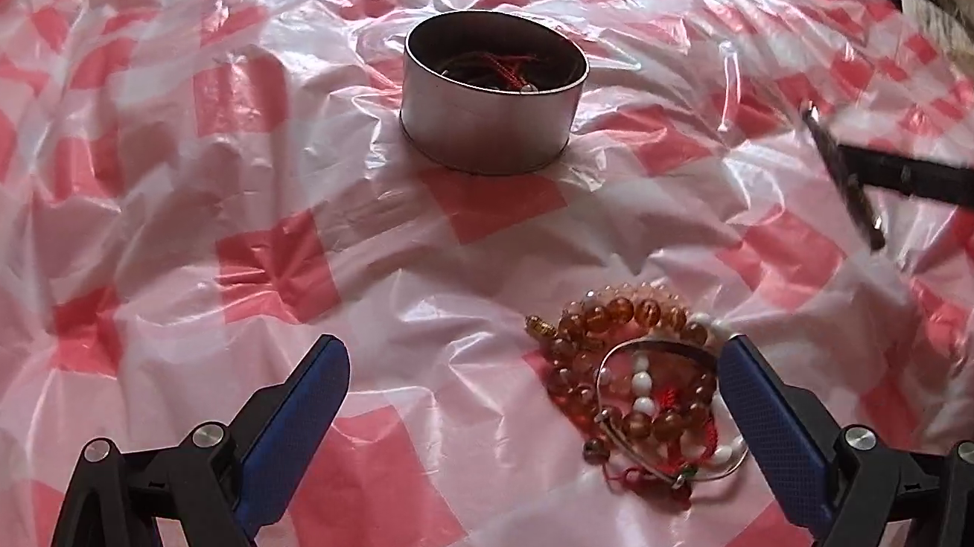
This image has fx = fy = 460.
The metal tin: how wide in inches? Round it.
Around 3 inches, I'd say.
Checking: how far is the metal tin seen at (x=469, y=128) from the crinkled red-and-white checked plastic sheet seen at (x=184, y=181) in inches? Round it.
I'd say 6 inches.
